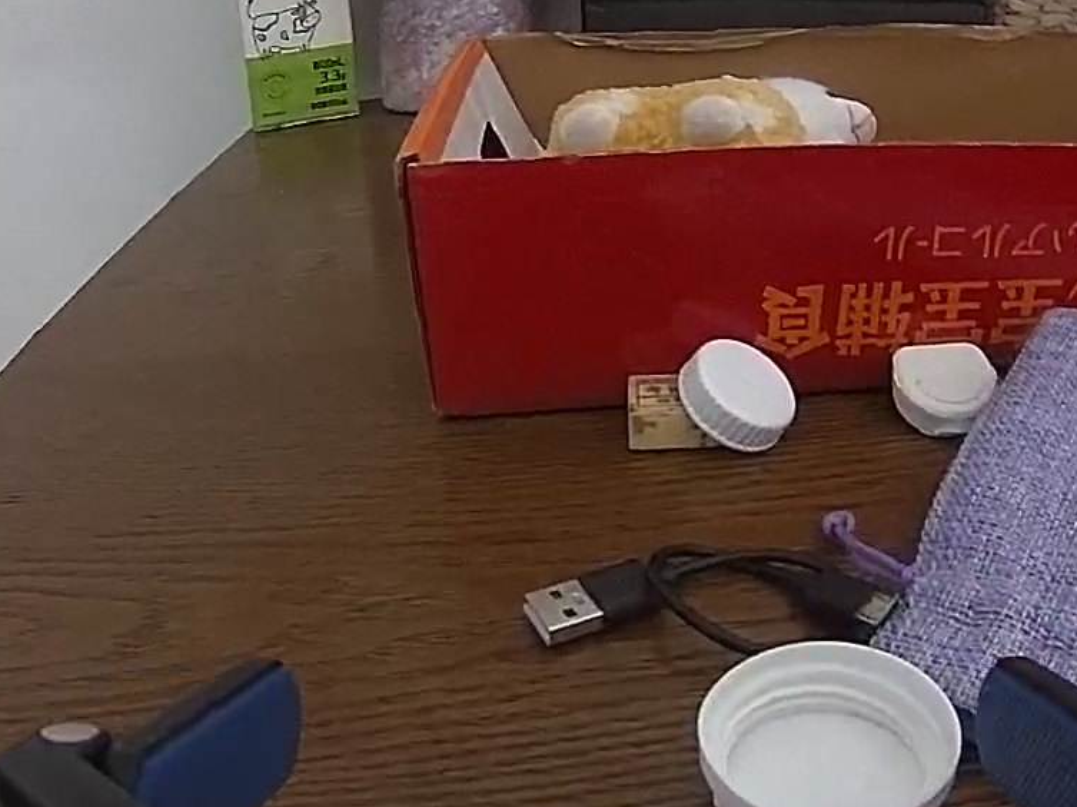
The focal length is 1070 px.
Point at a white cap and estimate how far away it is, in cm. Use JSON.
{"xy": [733, 385], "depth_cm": 26.3}
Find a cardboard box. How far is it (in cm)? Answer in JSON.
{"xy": [1019, 185], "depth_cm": 26.2}
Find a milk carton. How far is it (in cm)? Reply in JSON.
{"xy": [295, 23], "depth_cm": 63.0}
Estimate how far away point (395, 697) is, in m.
0.194
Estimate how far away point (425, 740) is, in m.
0.184
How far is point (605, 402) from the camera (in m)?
0.287
